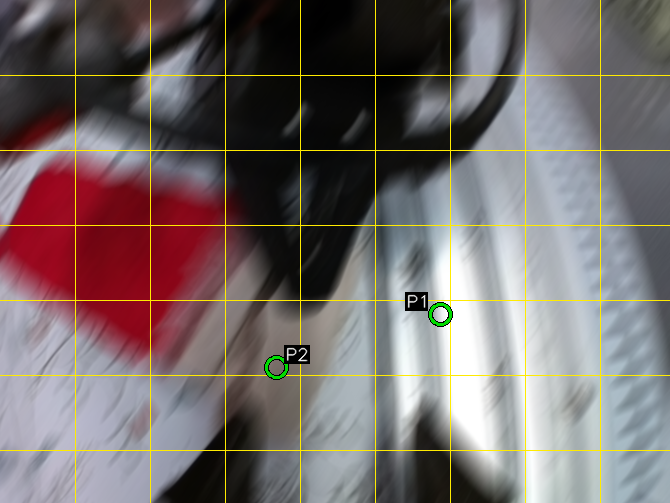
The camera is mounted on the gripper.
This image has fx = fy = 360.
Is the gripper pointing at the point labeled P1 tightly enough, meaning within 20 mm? No
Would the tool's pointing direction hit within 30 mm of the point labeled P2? Yes
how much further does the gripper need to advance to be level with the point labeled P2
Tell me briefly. Approximately 26 mm.
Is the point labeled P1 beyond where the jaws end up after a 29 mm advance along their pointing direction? Yes
